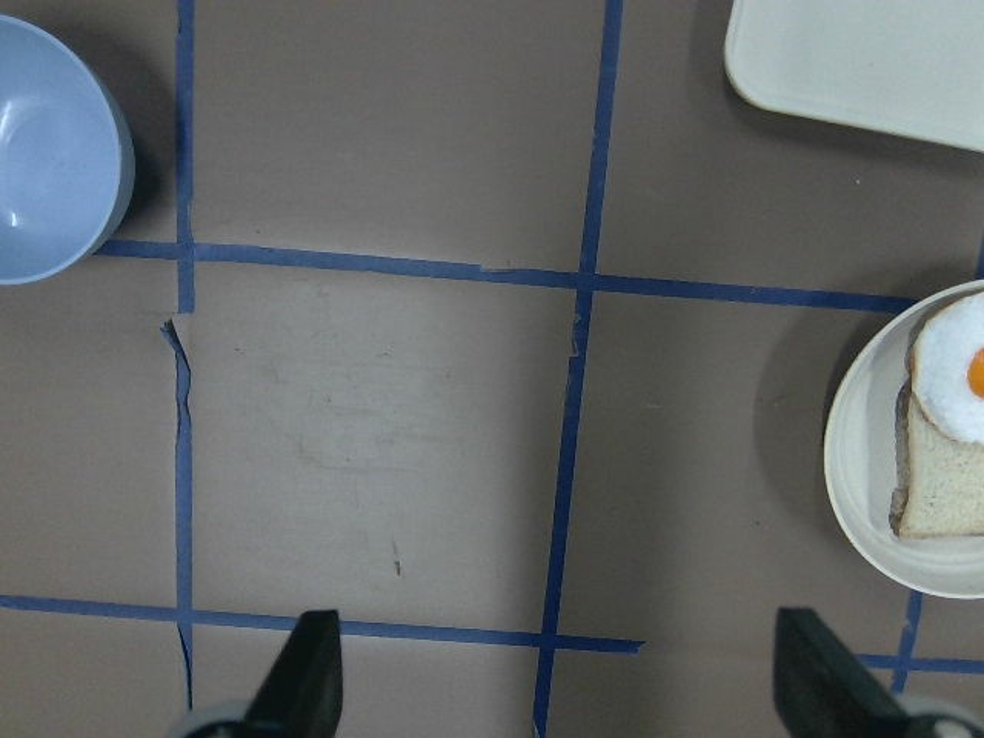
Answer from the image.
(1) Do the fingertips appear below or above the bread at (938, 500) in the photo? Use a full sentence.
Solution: The fingertips appear below the bread at (938, 500) in the photo.
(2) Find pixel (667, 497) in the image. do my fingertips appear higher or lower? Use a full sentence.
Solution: In the image, the fingertips appear lower than pixel (667, 497).
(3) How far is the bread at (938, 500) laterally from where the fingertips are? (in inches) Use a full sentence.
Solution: The lateral move that lines the hand up with the bread at (938, 500) is 10.2 in to the right.
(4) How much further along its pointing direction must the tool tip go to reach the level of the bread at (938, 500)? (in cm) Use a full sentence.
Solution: Measured along the approach axis, the fingertips are short of the bread at (938, 500) by 27.6 cm.
